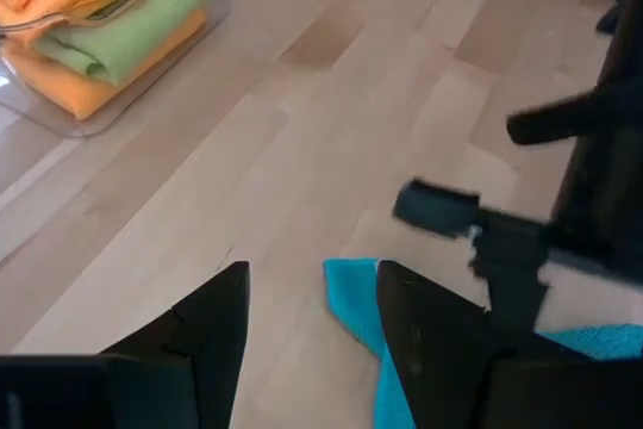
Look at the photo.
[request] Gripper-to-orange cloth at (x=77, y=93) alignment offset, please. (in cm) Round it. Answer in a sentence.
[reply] Move 17 cm left and 5 cm up to align with the orange cloth at (x=77, y=93).
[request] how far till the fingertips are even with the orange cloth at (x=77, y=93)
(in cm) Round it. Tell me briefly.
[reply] Something like 22 cm.
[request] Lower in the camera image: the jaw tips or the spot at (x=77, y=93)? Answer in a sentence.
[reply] The jaw tips are lower in the camera image.
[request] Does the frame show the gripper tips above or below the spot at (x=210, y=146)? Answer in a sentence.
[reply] The gripper tips appear below the spot at (x=210, y=146) in the frame.
